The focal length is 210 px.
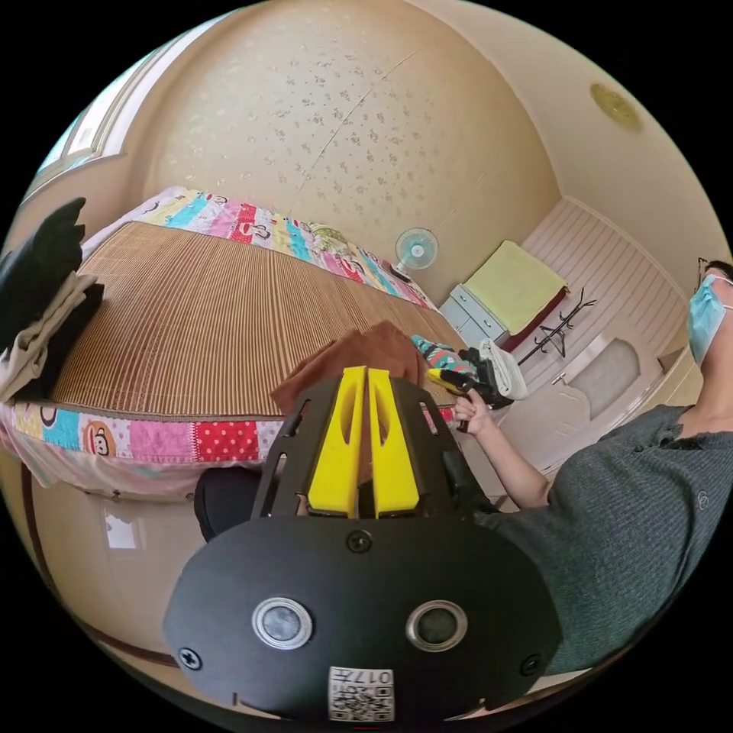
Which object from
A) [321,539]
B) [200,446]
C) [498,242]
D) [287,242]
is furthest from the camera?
[498,242]

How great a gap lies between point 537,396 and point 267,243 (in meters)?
2.970

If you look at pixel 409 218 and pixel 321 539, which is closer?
pixel 321 539

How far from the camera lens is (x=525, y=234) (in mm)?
2071

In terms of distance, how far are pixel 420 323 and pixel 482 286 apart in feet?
5.735

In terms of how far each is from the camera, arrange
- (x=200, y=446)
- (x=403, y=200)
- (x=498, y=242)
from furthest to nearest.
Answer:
(x=498, y=242), (x=403, y=200), (x=200, y=446)

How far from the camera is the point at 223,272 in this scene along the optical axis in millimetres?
566

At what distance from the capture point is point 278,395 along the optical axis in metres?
0.404

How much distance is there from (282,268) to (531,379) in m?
2.777

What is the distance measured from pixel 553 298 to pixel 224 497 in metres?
2.932

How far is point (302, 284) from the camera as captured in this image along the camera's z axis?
78.8 cm

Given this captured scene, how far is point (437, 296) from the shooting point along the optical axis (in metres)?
2.534

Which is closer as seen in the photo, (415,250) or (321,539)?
(321,539)

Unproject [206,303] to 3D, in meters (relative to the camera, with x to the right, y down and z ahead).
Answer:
(-0.429, -0.188, 0.455)

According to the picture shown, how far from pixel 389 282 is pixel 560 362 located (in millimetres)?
2160

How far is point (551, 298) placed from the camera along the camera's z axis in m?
1.743

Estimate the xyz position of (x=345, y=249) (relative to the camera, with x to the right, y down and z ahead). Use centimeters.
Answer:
(-16.7, -88.2, 136.5)

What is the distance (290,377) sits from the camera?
0.455m

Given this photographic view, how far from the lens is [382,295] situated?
3.994 ft

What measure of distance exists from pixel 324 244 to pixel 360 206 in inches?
23.24

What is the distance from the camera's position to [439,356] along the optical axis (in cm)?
91.1

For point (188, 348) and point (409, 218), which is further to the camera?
point (409, 218)

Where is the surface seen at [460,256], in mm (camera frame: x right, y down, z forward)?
(1058, -1378, 2159)
